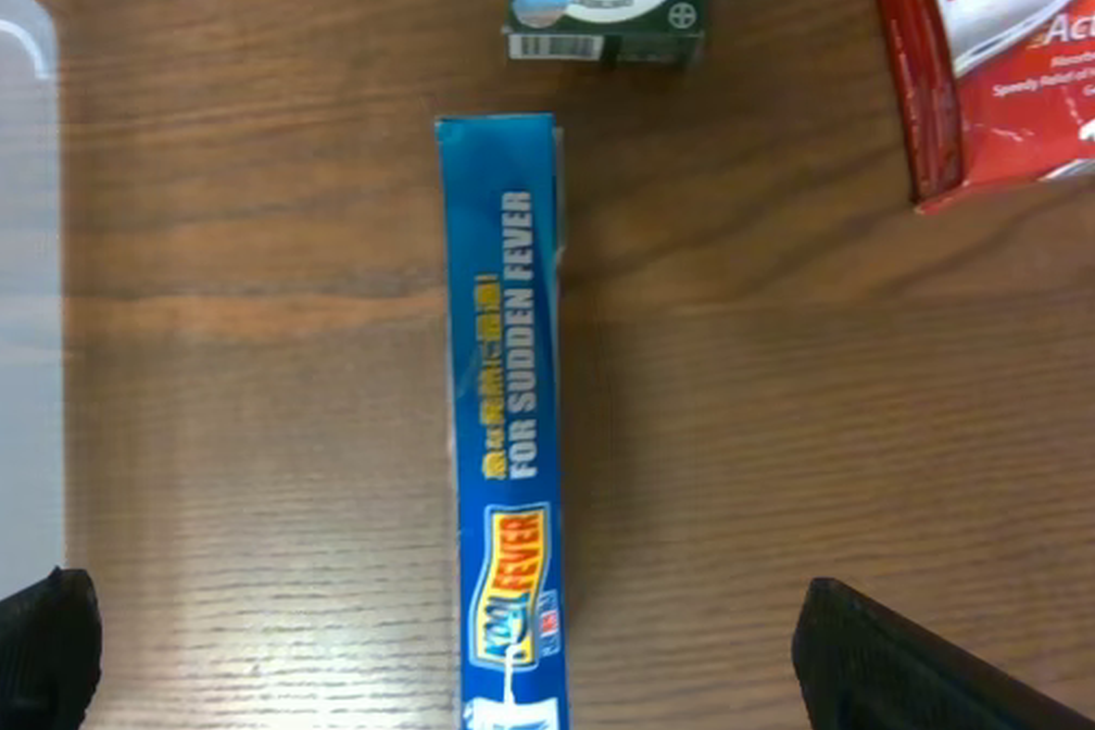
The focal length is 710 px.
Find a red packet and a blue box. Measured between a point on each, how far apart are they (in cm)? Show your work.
Red packet: at (1028, 83), depth ~ 20.0 cm
Blue box: at (507, 420), depth ~ 14.4 cm
Difference in the image plane ~ 18.0 cm
Depth difference = 20.0 - 14.4 = 5.6 cm
Distance = sqrt(difference in the image plane**2 + depth difference**2) = sqrt(18.0**2 + 5.6**2) = 18.9 cm
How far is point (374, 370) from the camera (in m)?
0.25
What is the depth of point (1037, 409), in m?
0.23
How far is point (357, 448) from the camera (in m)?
0.25
